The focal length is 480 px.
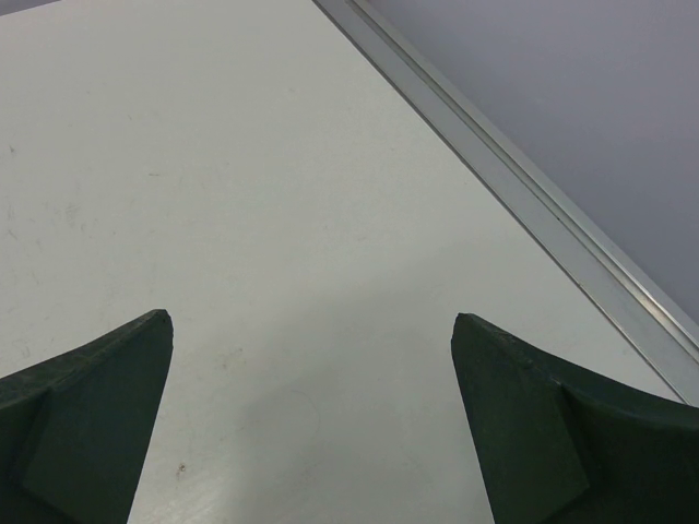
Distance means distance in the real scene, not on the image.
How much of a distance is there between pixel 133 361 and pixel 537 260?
228 millimetres

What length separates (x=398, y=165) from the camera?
30.9 cm

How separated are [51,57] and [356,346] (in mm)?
336

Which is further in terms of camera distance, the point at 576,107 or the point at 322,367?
the point at 576,107

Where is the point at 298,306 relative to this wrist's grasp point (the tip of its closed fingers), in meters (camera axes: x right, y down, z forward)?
(-0.016, 0.006, 0.104)

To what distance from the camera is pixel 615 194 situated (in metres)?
0.298

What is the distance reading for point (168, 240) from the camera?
0.890 ft

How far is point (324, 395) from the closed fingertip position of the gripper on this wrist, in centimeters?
9.2

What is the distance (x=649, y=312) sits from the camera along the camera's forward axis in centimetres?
26.4

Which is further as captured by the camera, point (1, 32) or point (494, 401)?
point (1, 32)

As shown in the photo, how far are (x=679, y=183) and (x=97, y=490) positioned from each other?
295mm

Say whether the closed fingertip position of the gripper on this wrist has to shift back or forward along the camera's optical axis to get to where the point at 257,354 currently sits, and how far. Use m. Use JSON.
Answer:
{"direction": "forward", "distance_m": 0.088}

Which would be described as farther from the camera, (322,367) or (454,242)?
(454,242)

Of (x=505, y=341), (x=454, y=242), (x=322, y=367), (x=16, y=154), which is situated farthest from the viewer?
(x=16, y=154)

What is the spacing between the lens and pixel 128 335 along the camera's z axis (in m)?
0.114

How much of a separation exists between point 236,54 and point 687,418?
37.6 centimetres

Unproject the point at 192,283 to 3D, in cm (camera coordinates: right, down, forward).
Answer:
(-8.7, 1.2, 25.7)

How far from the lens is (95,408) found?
0.094 metres

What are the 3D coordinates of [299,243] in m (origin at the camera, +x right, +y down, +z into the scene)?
(-0.029, -0.010, 0.274)

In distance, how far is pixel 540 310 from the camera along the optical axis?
258 mm

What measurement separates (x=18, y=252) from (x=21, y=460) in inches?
9.52

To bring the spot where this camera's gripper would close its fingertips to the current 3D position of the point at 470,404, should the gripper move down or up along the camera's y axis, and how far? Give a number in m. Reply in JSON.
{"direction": "down", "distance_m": 0.022}

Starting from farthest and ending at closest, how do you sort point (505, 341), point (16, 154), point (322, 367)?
point (16, 154) → point (322, 367) → point (505, 341)

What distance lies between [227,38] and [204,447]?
1.027 feet

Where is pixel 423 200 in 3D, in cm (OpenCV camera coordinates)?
(4.5, -3.8, 29.5)

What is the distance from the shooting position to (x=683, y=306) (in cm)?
28.9

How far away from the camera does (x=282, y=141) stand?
0.318 meters
